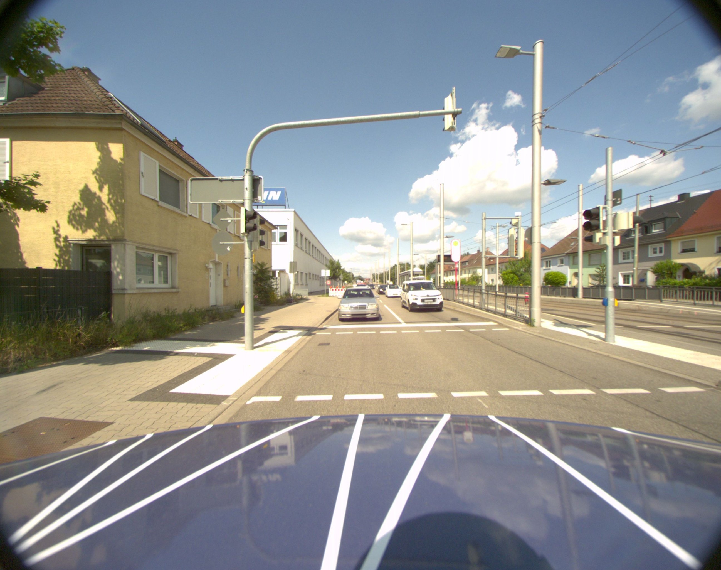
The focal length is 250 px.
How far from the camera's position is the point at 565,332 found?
7645mm

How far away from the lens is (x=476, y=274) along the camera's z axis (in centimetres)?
6555

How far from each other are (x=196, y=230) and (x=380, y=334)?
8800mm

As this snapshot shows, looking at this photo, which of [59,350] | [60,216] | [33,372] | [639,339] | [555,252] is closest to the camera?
[33,372]

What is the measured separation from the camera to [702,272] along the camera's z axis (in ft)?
78.7

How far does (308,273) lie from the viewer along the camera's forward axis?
125 ft

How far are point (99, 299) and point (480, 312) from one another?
1345 centimetres

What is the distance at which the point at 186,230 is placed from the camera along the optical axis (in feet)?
32.6

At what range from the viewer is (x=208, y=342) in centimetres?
695

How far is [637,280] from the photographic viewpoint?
86.1 ft

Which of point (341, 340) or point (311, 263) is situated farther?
point (311, 263)

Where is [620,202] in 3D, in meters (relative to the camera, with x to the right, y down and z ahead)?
(5.71, -1.88, 5.60)

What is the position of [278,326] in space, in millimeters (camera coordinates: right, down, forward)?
(-3190, 1474, 9697)

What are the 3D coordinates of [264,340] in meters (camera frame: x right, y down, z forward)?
(-2.88, 1.55, 7.46)

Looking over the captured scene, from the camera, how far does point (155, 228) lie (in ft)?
27.5

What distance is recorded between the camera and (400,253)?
4260 cm

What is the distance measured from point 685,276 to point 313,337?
3860 cm

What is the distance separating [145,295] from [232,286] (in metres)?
5.64

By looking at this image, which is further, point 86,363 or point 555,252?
point 555,252

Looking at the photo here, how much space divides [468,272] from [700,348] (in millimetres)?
63947

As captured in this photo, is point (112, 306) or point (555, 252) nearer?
point (112, 306)

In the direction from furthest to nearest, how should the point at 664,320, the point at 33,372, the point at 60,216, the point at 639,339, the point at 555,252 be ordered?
the point at 555,252 → the point at 664,320 → the point at 60,216 → the point at 639,339 → the point at 33,372

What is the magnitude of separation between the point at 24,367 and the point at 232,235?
10.1 metres
